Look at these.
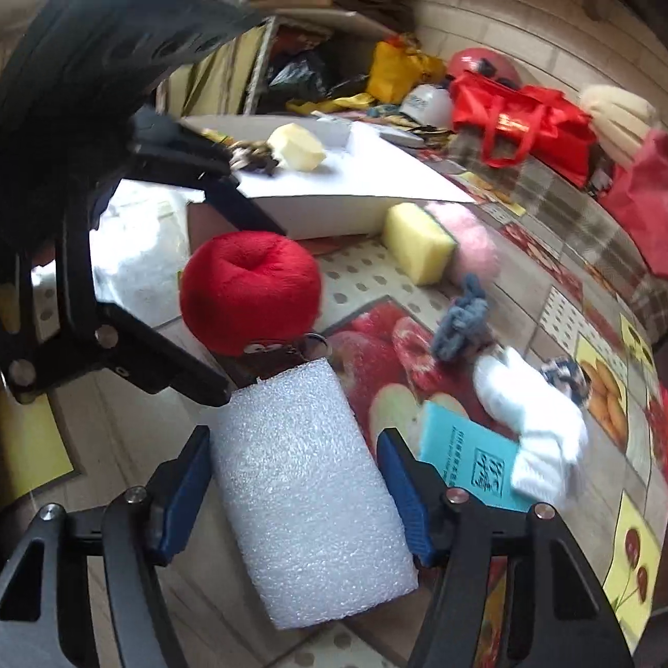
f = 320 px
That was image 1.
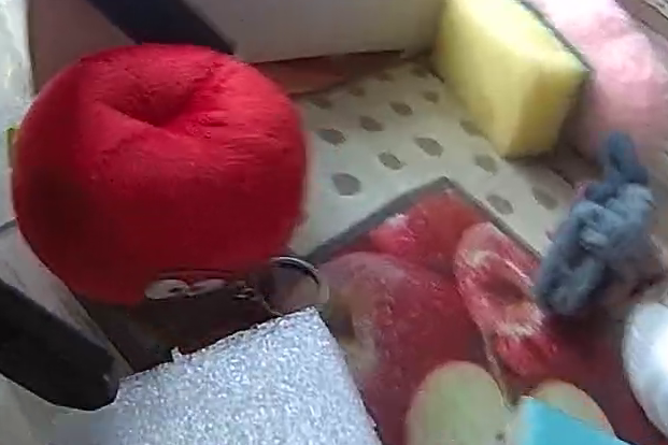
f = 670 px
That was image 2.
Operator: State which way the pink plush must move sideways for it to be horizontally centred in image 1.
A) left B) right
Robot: A
